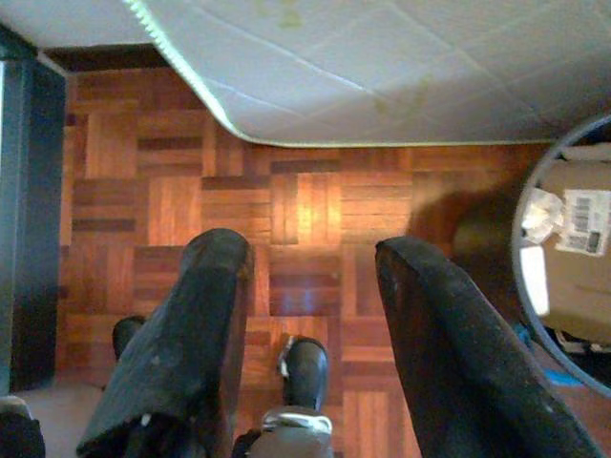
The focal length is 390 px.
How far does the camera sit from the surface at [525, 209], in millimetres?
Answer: 356 millimetres
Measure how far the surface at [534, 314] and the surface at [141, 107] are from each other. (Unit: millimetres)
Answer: 679 millimetres
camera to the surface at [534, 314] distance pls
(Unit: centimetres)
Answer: 35.1 centimetres
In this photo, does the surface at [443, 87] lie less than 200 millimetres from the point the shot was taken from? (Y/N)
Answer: N
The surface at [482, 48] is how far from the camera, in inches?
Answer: 13.9 inches
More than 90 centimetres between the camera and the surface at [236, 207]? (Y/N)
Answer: N
